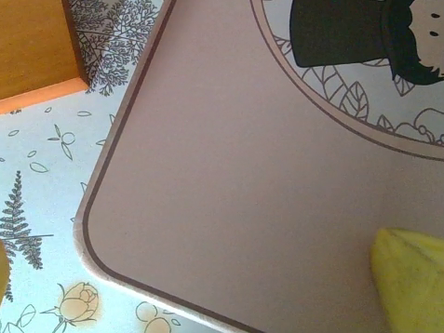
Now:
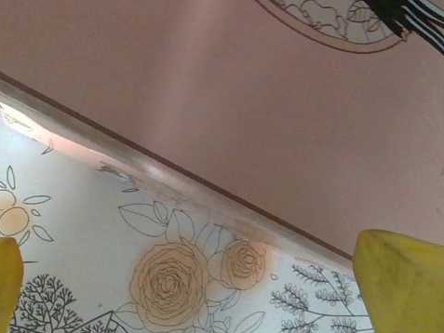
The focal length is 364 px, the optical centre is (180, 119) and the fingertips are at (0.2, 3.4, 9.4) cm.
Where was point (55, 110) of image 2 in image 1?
[164, 300]
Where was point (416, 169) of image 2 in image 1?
out of view
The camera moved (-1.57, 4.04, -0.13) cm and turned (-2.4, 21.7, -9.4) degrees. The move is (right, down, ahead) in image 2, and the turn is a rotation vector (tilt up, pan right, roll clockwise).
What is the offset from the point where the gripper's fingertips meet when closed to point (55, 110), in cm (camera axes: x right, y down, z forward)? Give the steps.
Match in image 1: (164, 300)
Lens distortion: small
Corrected for the turn = (164, 300) rotated by (2.4, -21.7, 9.4) degrees = (-14, 283)
Shift in y = 283 - 110 = 173 px
Pixels from centre = 283 - 119 = 164 px
Depth = (focal length * move down - pixels from centre * move ahead) / shift = (364 * 4.04 - 164 * (-0.13)) / 173 = (1470.56 - (-21.32)) / 173 = 1491.88 / 173 = 8.6 cm
Right of the camera = (x - centre x) * depth / focal length = (55 - 180) * 8.6 / 364 = -3.0 cm
Down from the camera = (y - centre y) * depth / focal length = (110 - 119) * 8.6 / 364 = -0.2 cm
Offset = (right, down, depth) - fingertips = (-3.0, -0.2, 8.6) - (0.2, 3.4, 9.4) = (-3.2, -3.6, -0.8) cm
Between the fingers? no
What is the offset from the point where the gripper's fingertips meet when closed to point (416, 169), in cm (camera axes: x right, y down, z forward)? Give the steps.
Match in image 1: out of view, so can't triangulate
Depth ≈ 12.7 cm
Right of the camera ≈ 8.4 cm
Down from the camera ≈ 1.8 cm
Offset = (right, down, depth) - fingertips = (8.4, 1.8, 12.7) - (0.2, 3.4, 9.4) = (8.2, -1.6, 3.3) cm
Between the fingers? no
